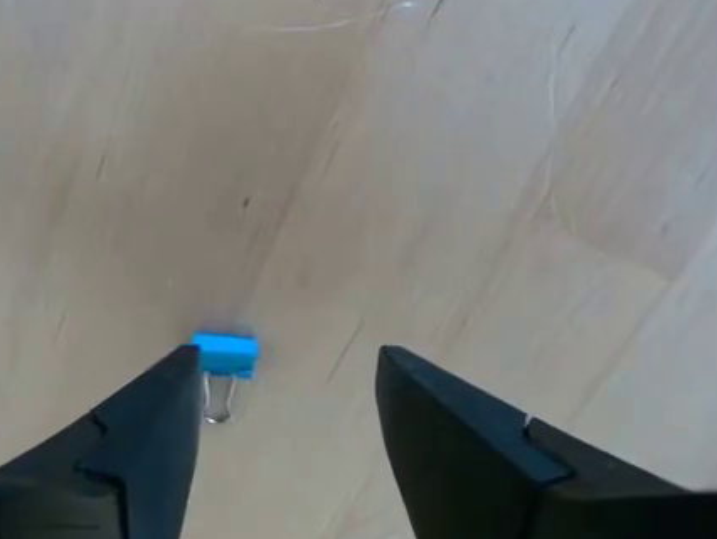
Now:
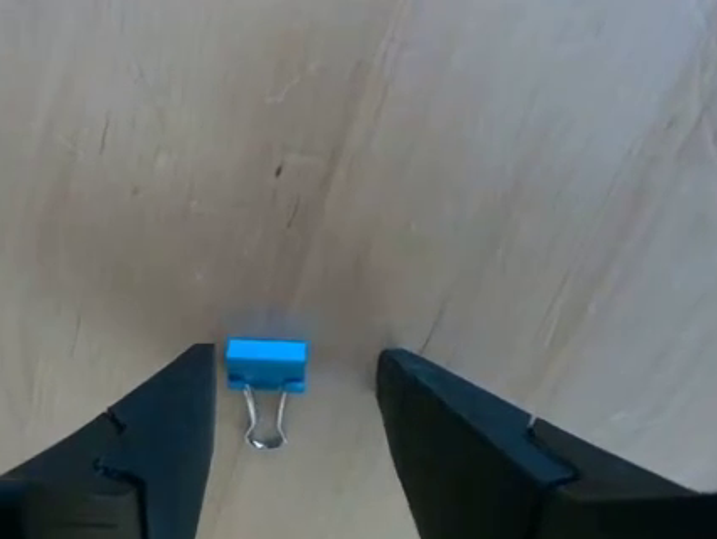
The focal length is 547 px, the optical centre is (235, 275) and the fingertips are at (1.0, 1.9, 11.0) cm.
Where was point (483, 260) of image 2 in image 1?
[395, 278]
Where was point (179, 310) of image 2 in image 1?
[153, 309]
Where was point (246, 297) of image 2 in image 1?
[211, 298]
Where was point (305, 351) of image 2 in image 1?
[256, 345]
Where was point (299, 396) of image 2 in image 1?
[248, 381]
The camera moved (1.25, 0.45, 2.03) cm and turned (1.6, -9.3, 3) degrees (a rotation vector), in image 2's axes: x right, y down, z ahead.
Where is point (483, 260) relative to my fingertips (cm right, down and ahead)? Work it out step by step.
Match in image 1: (395, 278)
Lens distortion: small
With the camera's turn undone = (395, 278) rotated by (-1.6, 9.3, -3) degrees = (498, 283)
Shift in y = 283 - 260 = 23 px
Pixels from centre = 283 - 275 = 8 px
Depth = (focal length * move down - pixels from centre * move ahead) / shift = (547 * 0.45 - 8 * 2.03) / 23 = (246.15 - 16.24) / 23 = 229.91 / 23 = 10.0 cm
Right of the camera = (x - centre x) * depth / focal length = (483 - 235) * 10.0 / 547 = 4.5 cm
Down from the camera = (y - centre y) * depth / focal length = (260 - 275) * 10.0 / 547 = -0.3 cm
From the fingertips = (right, down, depth) - fingertips = (4.5, -0.3, 10.0) - (1.0, 1.9, 11.0) = (3.5, -2.2, -1.0) cm
Would closing now pinch that exact spot? no
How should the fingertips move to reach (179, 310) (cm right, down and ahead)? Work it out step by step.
Match in image 1: (153, 309)
Lens distortion: small
With the camera's turn undone = (153, 309) rotated by (-1.6, 9.3, -3) degrees = (245, 326)
Shift in x = 245 - 179 = 66 px
Pixels from centre = 245 - 235 = 10 px
Depth = (focal length * move right - pixels from centre * move ahead) / shift = (547 * 1.25 - 10 * 2.03) / 66 = (683.75 - 20.3) / 66 = 663.45 / 66 = 10.1 cm
Right of the camera = (x - centre x) * depth / focal length = (179 - 235) * 10.1 / 547 = -1.0 cm
Down from the camera = (y - centre y) * depth / focal length = (310 - 275) * 10.1 / 547 = 0.6 cm
From the fingertips = (right, down, depth) - fingertips = (-1.0, 0.6, 10.1) - (1.0, 1.9, 11.0) = (-2.0, -1.3, -0.9) cm
Would closing now pinch that exact spot? maybe
